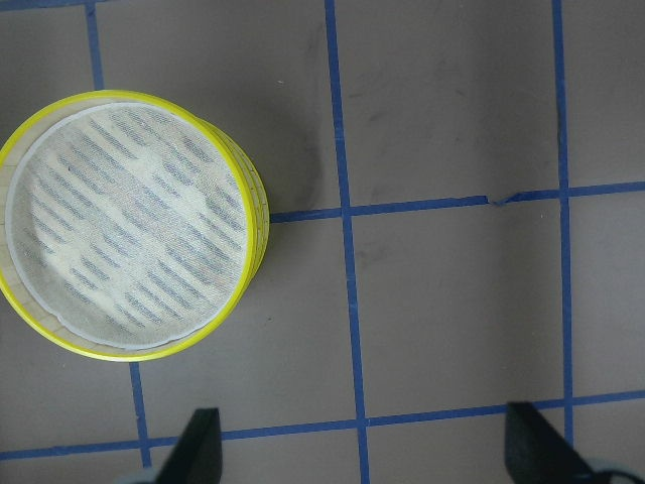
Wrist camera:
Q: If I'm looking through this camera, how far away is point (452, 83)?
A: 489mm or so.
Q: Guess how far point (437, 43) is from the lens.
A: The depth is 484mm.
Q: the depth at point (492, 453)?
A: It's about 539mm away.
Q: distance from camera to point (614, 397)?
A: 537mm.
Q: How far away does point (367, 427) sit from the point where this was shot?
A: I'd estimate 531mm.
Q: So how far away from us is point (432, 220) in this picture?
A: Around 506mm.
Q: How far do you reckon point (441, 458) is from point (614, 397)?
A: I get 210mm.
